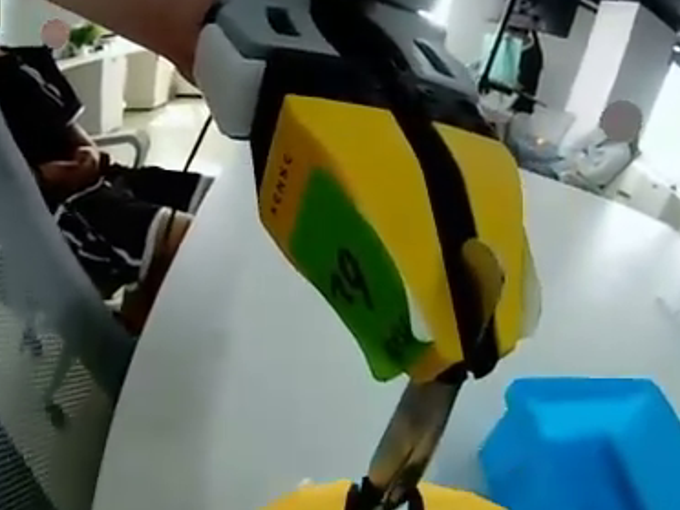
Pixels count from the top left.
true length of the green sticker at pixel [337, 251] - 3 cm.
